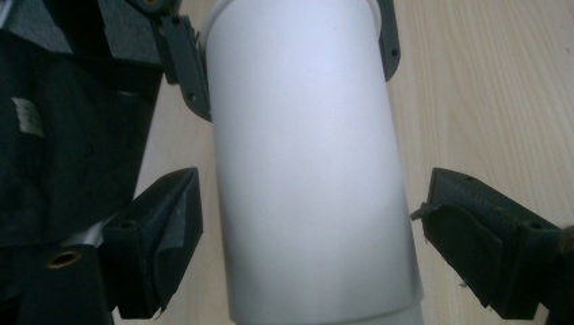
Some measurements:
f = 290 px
Operator: Determine the distance from point <427, 141> to the cup wall at <305, 168>. Round it. Spell it out.
Robot: twenty centimetres
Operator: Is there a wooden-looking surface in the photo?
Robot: Yes, there is.
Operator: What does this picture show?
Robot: A plain white cylindrical object, like a cup, is seen up close between black gripper parts, above a light wood-grain surface with dark material at the left.
Operator: Is it point <325, 252> or point <38, 113> that's farther from the camera?
Robot: point <38, 113>
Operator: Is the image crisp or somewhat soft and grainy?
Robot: Somewhat soft and grainy.
Operator: The cup wall at <305, 168> or point <427, 141>: which one is farther away from the camera?
Robot: point <427, 141>
Operator: From this vantage point, how far off is point <443, 275>? Round it. Spell it out.
Robot: twenty-one centimetres
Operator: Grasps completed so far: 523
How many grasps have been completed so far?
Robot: So far, 523 grasps have been completed.
